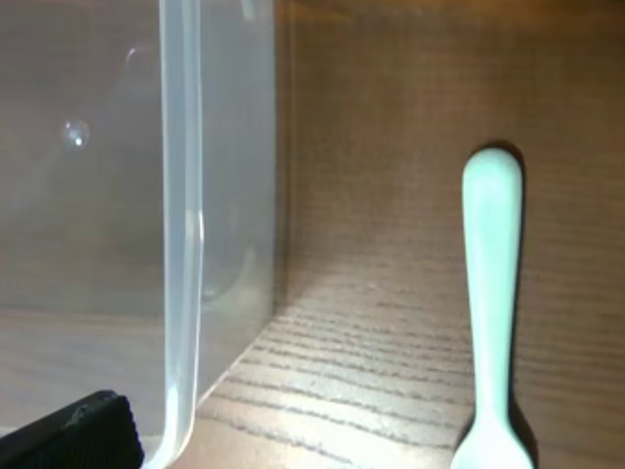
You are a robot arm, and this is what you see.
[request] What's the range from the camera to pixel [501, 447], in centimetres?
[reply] 23.2 cm
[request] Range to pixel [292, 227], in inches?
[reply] 9.8 in
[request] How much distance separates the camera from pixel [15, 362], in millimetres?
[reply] 294 mm
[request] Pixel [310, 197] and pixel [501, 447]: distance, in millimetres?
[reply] 126 mm
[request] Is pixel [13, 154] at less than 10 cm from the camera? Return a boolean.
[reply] False
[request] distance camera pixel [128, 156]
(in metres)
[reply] 0.265 m
